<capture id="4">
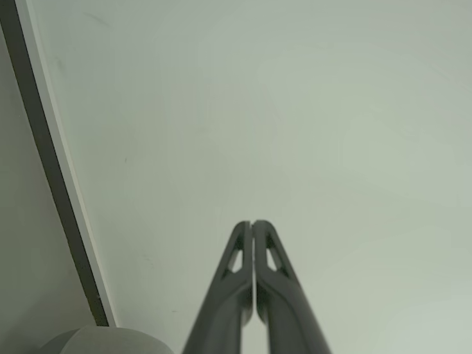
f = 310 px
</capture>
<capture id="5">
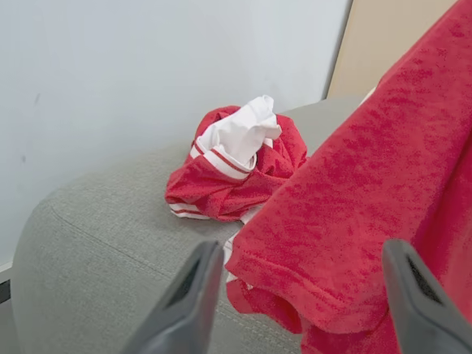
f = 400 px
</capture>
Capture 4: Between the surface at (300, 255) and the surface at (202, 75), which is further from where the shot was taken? The surface at (300, 255)
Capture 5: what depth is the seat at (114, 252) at Roughly 0.414 m
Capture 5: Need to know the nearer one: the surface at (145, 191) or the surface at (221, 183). The surface at (221, 183)
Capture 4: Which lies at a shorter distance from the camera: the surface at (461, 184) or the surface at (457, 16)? The surface at (457, 16)
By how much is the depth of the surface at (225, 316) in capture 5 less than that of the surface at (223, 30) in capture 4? 0.240 m
